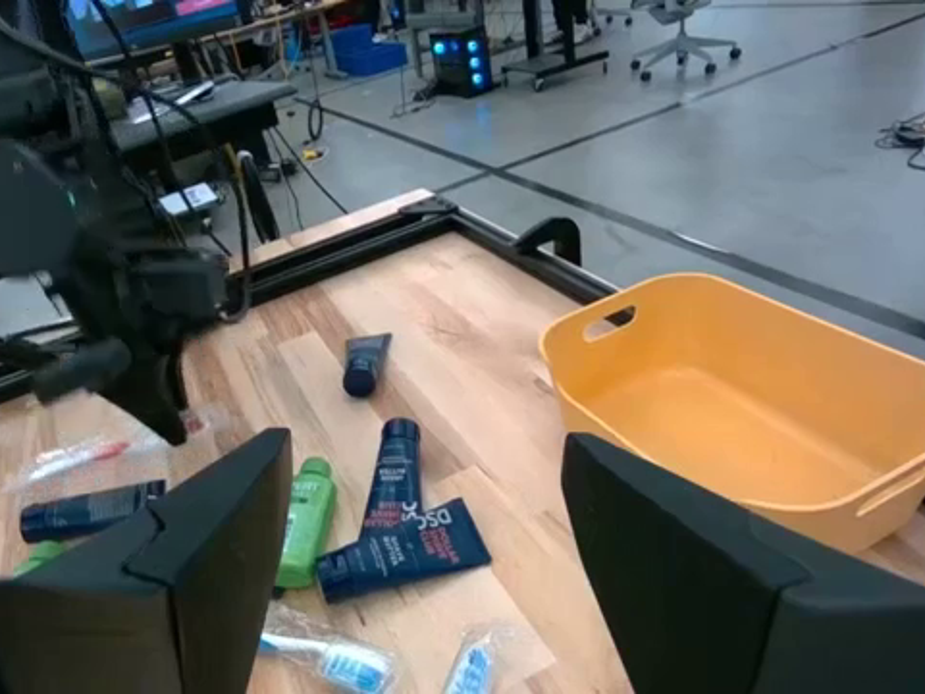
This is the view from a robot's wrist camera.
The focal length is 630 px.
Operator: Would you say the handle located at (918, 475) or the yellow bin located at (794, 415) is closer to the gripper's fingertips? Return JSON.
Robot: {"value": "handle"}
Operator: Is the green bottle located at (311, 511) within 50 centimeters of the gripper's fingertips, taking the shortest straight path? Return JSON.
Robot: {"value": true}
